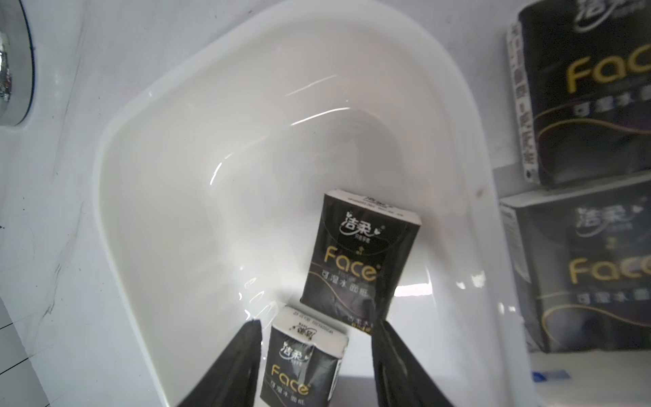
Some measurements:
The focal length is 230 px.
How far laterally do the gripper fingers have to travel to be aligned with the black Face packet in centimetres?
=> left 0.9
